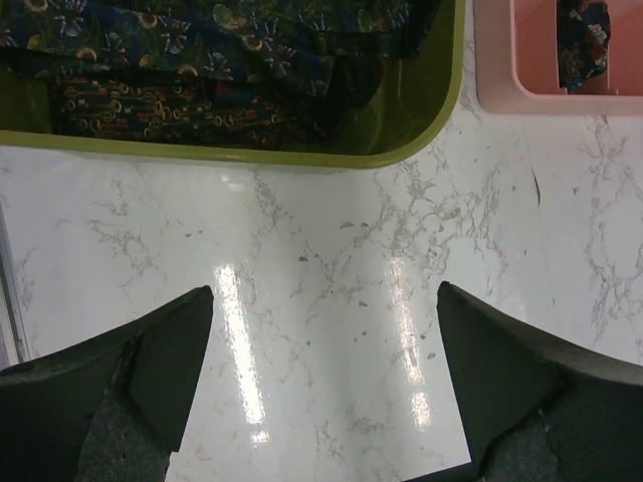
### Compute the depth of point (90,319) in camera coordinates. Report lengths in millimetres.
406 millimetres.

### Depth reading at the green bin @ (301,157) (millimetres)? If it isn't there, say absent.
270 millimetres.

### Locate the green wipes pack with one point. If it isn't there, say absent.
absent

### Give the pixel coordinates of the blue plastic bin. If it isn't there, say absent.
absent

